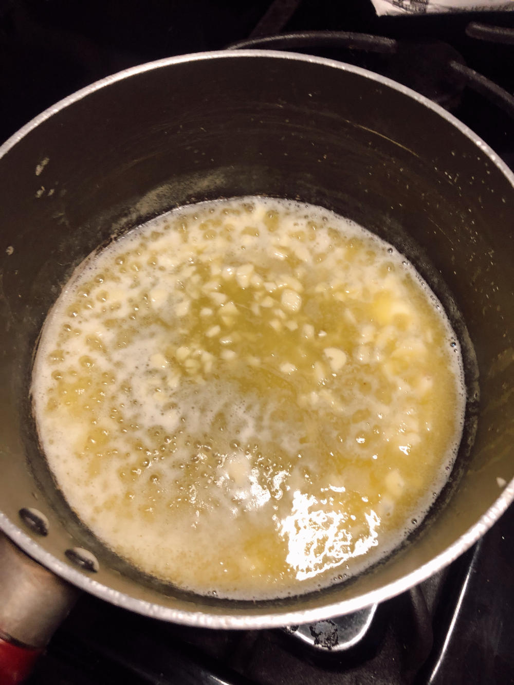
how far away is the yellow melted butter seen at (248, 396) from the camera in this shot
25.3 centimetres.
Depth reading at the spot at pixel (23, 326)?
Looks like 25.4 centimetres.
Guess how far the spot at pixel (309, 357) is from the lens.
Approximately 26.0 centimetres.
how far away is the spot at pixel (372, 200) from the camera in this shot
Close to 27.6 centimetres.
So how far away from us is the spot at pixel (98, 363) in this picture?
26.0 centimetres from the camera.
